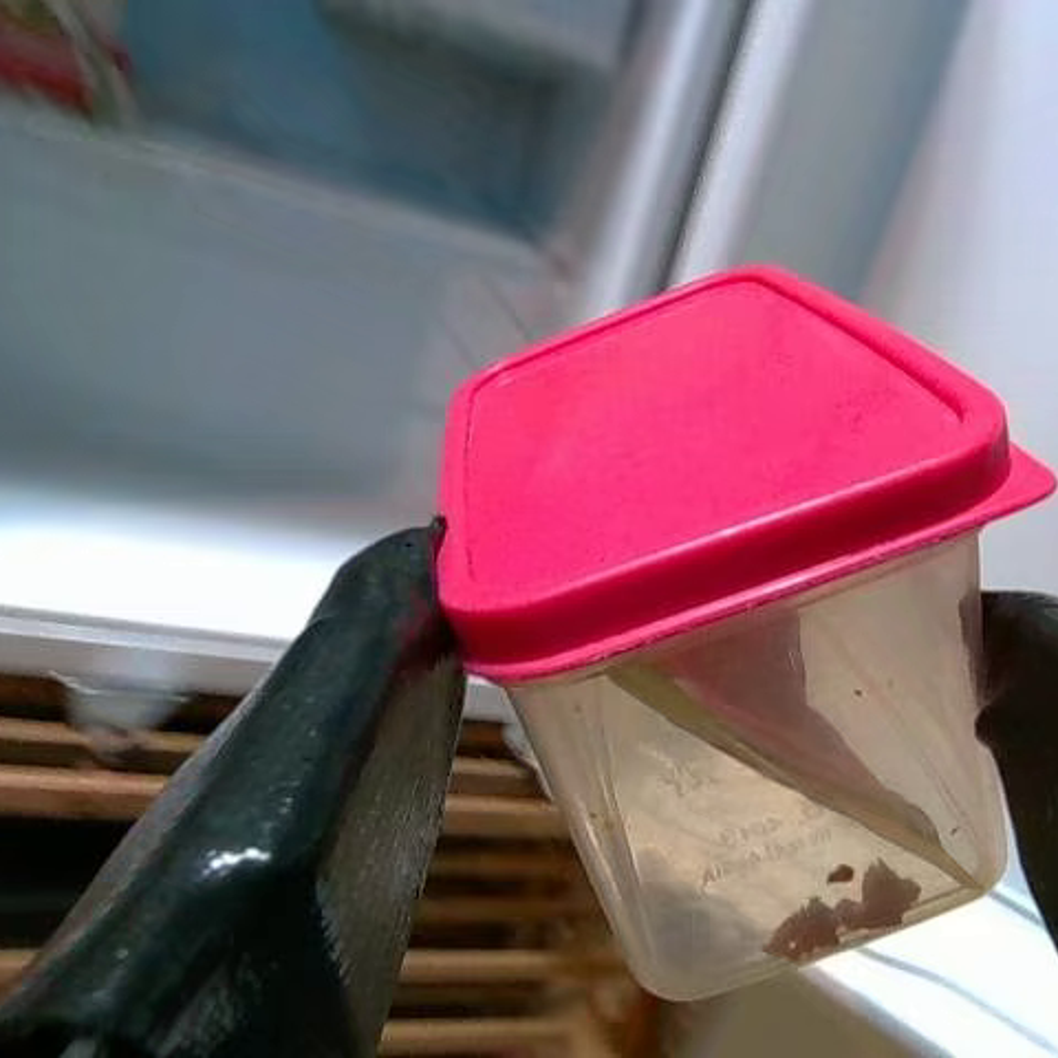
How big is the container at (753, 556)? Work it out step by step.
Actual size: about 9.9 cm
Endpoints: (652, 302), (901, 924)
Size in the image = sqrt((901 - 652)^2 + (924 - 302)^2) = 670 px
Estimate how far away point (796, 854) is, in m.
0.11
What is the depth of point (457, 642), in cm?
8.6
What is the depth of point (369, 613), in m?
0.08
